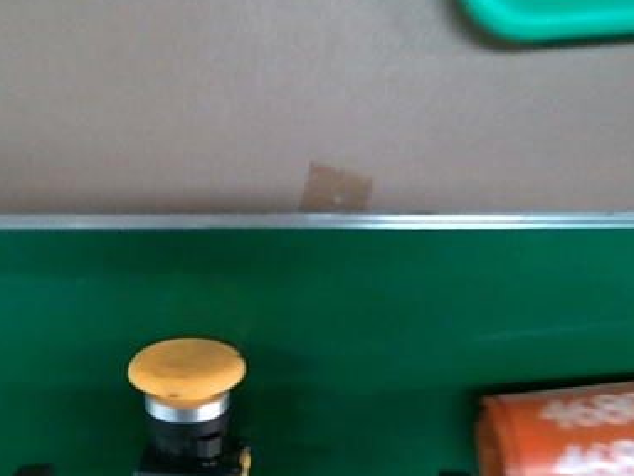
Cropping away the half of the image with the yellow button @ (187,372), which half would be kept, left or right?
right
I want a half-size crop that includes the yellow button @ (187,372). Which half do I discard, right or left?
right
